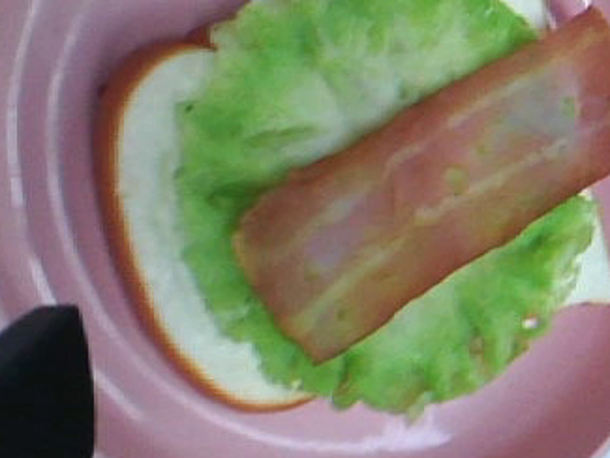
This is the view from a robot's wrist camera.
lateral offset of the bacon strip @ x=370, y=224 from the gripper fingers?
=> 0.3 cm left
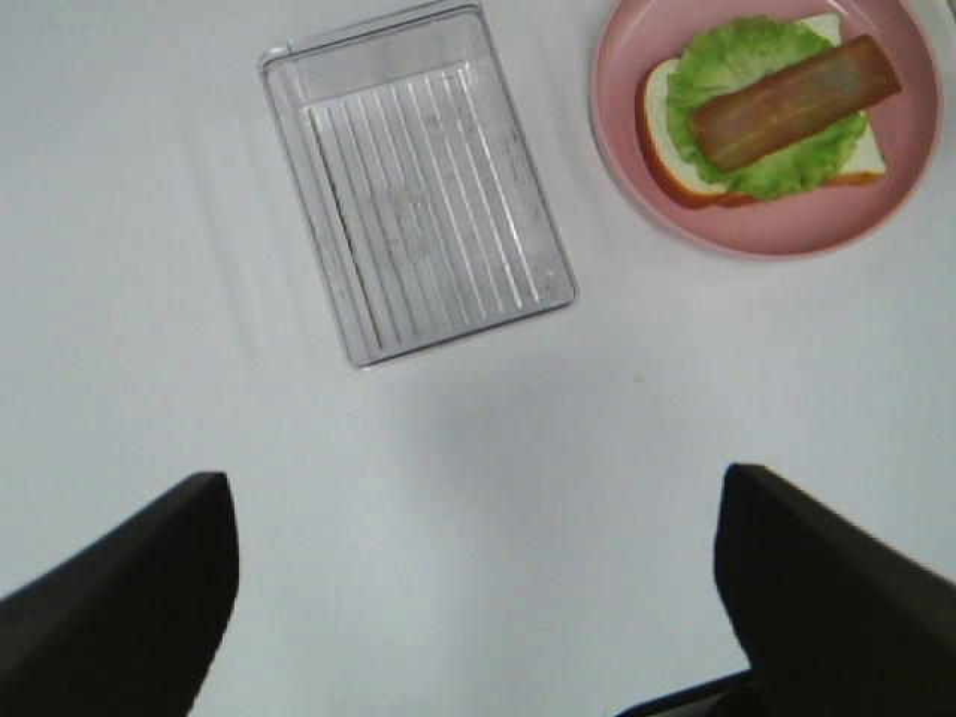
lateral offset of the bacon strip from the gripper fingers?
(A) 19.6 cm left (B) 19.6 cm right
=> (B) 19.6 cm right
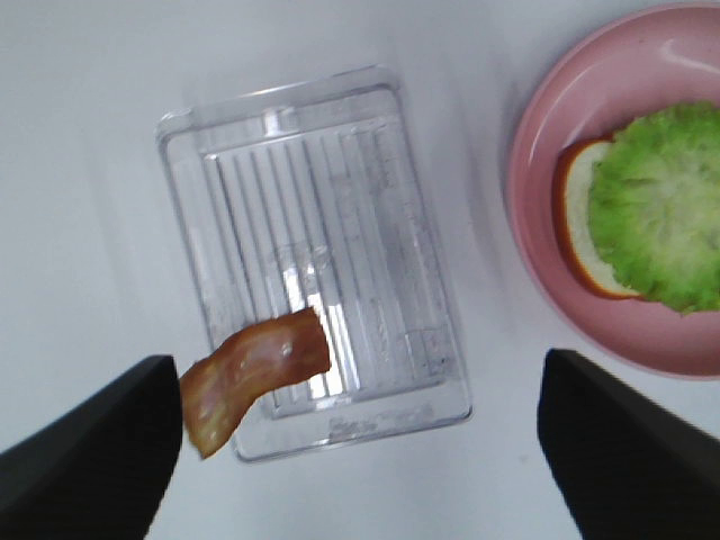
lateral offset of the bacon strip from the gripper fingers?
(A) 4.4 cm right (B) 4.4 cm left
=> (B) 4.4 cm left
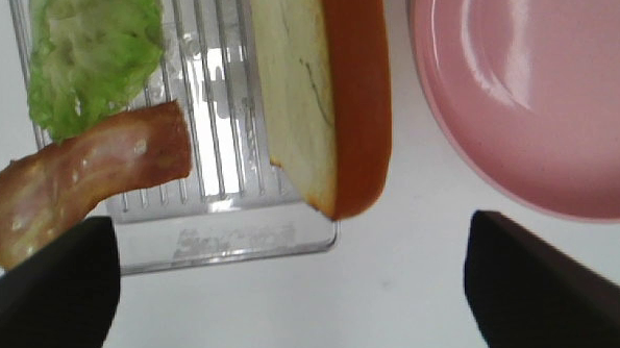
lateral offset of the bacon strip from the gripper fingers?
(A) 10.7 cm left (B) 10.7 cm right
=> (A) 10.7 cm left
